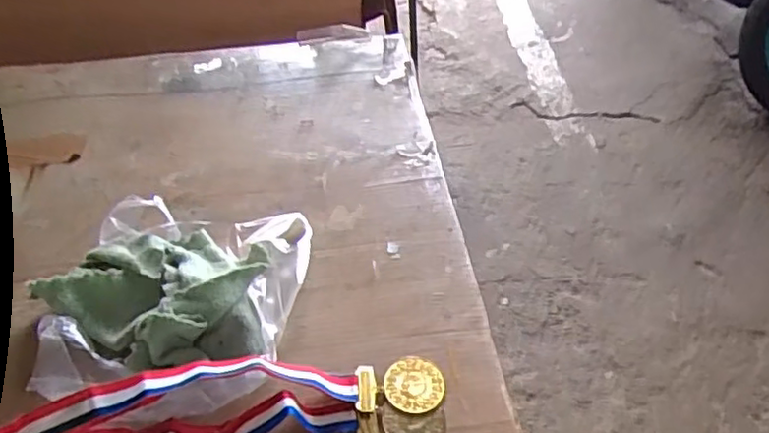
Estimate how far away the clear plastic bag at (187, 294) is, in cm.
58.1
